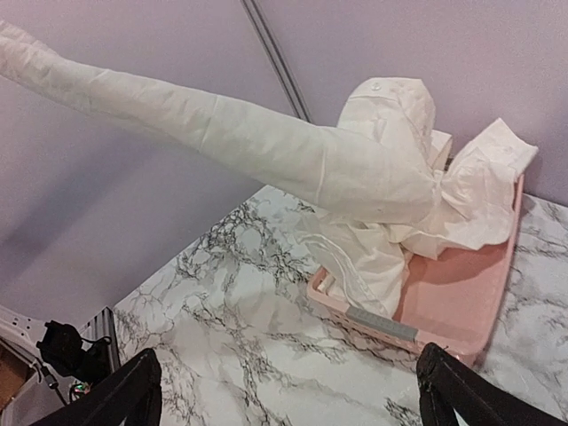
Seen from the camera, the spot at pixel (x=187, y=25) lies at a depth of fifty-seven centimetres.
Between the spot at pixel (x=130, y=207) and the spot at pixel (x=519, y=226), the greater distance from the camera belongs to the spot at pixel (x=130, y=207).
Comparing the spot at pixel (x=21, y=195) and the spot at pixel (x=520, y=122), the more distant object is the spot at pixel (x=21, y=195).
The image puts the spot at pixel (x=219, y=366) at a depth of forty centimetres.
